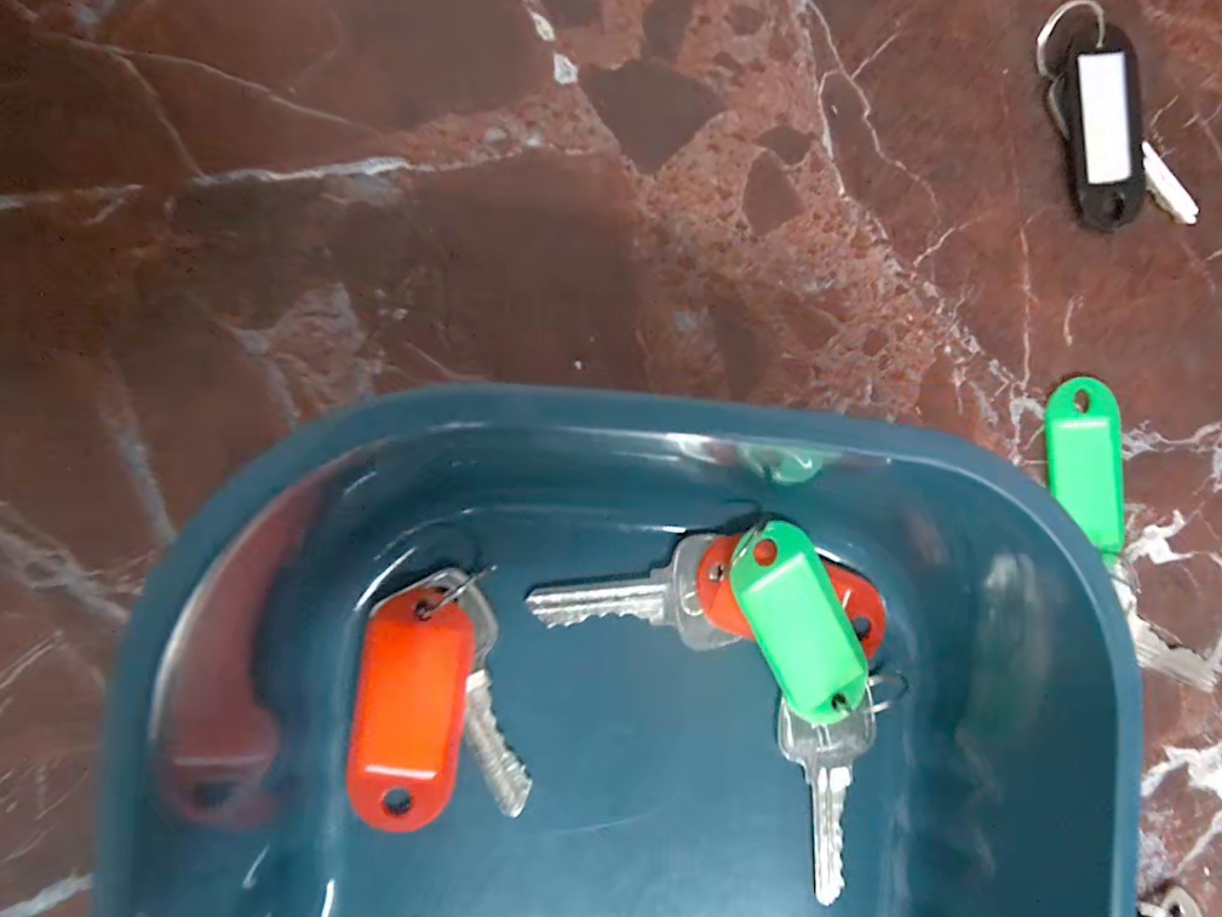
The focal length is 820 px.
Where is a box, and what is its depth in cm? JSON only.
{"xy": [630, 857], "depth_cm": 18.9}
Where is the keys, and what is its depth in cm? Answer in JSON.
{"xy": [412, 709], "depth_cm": 17.4}
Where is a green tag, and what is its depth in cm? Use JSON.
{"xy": [796, 620], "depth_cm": 19.1}
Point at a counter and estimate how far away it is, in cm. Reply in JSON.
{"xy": [695, 206], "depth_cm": 19.3}
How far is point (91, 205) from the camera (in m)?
0.16
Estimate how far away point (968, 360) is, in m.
0.21
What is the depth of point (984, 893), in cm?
18.1
